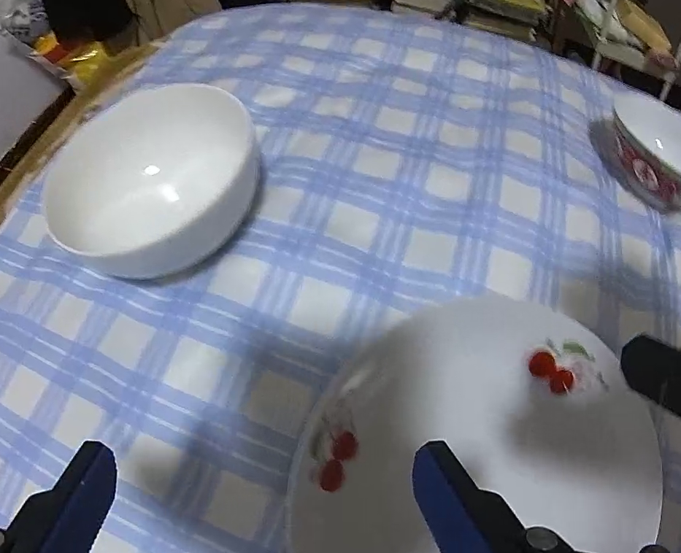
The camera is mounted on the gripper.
**Question:** Please tell me whether the white cherry-print plate at (552,473) or the plain white bowl at (155,182) is farther from the camera.
**Answer:** the plain white bowl

**Question:** Please tell me the depth of the spot at pixel (117,210) as seen from the camera.
**Answer:** 0.279 m

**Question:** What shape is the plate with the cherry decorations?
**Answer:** The plate is round.

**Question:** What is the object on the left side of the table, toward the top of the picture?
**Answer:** A plain white bowl

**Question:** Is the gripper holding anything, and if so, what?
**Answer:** No, the gripper does not appear to be holding anything.

